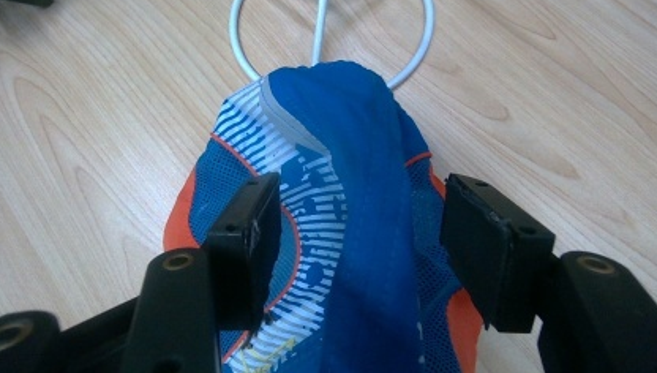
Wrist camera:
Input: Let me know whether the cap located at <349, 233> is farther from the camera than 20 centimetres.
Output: no
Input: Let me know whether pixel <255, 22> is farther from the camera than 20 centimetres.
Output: yes
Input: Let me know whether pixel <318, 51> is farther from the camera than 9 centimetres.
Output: yes
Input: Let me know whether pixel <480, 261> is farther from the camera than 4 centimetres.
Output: yes
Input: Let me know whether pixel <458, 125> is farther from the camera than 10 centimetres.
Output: yes
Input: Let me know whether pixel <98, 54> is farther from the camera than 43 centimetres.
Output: no
